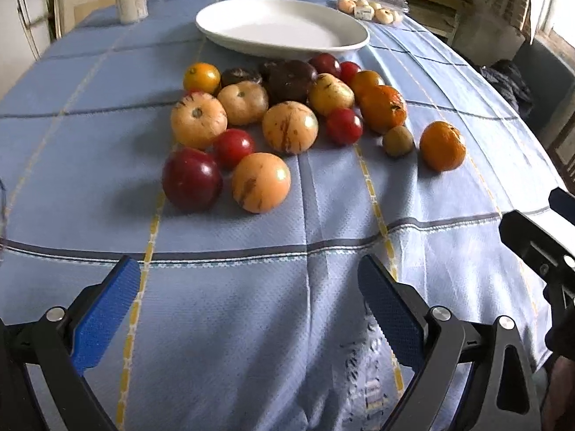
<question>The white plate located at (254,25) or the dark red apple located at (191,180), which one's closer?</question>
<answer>The dark red apple</answer>
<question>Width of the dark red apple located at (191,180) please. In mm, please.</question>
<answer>40 mm</answer>
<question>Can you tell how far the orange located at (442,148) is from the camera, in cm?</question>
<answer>19 cm</answer>
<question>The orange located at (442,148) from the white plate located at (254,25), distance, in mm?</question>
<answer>346 mm</answer>
